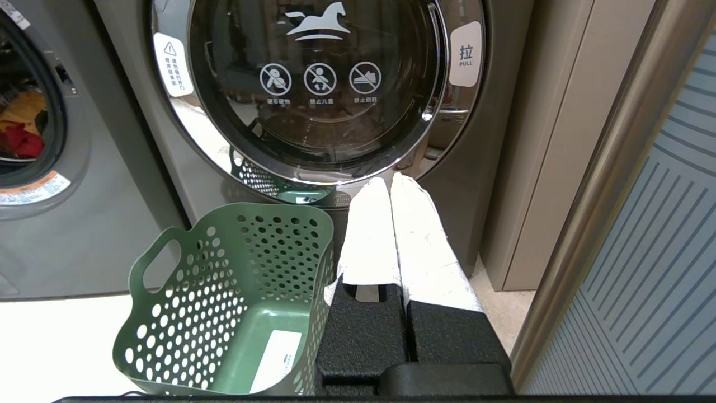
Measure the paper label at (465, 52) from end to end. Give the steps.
Real span ≈ 9.2 cm
Endpoints: (465, 86), (466, 24)
Span in the image = √((466 − 465)² + (86 − 24)²) = 62 px
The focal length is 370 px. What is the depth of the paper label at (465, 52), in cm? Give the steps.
Depth = focal length × real span ÷ span in the image = 370 × 9.2 ÷ 62 = 54.9 cm
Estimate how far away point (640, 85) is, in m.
0.248
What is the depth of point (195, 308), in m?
0.707
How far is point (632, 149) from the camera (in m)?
0.272
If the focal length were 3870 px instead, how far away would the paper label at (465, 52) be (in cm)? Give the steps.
Depth = focal length × real span ÷ span in the image = 3870 × 9.2 ÷ 62 = 574.3 cm
